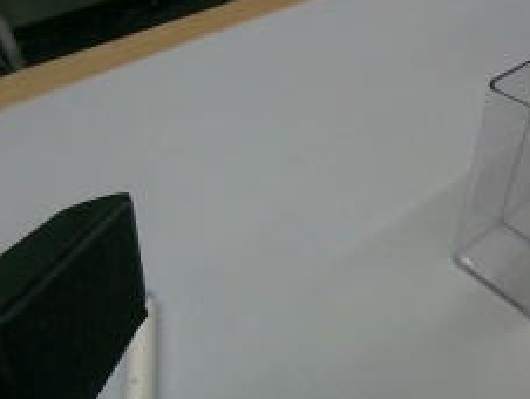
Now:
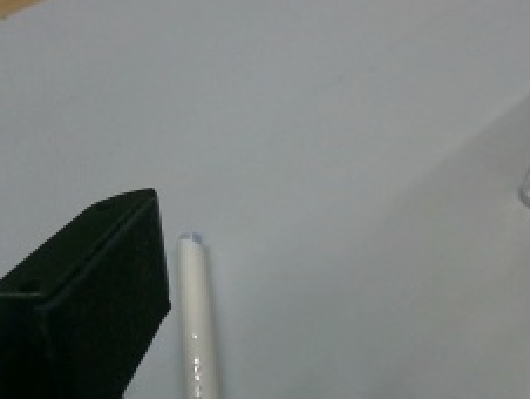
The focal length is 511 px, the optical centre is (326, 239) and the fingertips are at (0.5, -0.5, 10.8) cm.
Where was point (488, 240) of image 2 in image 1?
[425, 299]
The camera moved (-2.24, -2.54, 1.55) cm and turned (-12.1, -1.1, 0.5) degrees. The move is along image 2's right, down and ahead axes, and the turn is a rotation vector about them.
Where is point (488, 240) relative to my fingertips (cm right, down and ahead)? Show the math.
In image 1: (425, 299)
Lens distortion: small
Corrected for the turn = (425, 299) rotated by (12.1, 1.1, -0.5) degrees = (435, 190)
Disparity in x = 435 - 488 = -53 px
Pixels from centre = 435 - 326 = 109 px
Depth = (focal length * move right - pixels from centre * move ahead) / disparity = (511 * (-2.24) - 109 * 1.55) / (-53) = (-1144.64 - 168.95) / (-53) = -1313.59 / (-53) = 24.8 cm
Right of the camera = (x - centre x) * depth / focal length = (488 - 326) * 24.8 / 511 = 7.9 cm
Down from the camera = (y - centre y) * depth / focal length = (240 - 239) * 24.8 / 511 = 0.0 cm
Offset = (right, down, depth) - fingertips = (7.9, 0.0, 24.8) - (0.5, -0.5, 10.8) = (7.4, 0.5, 14.0) cm
Between the fingers? no
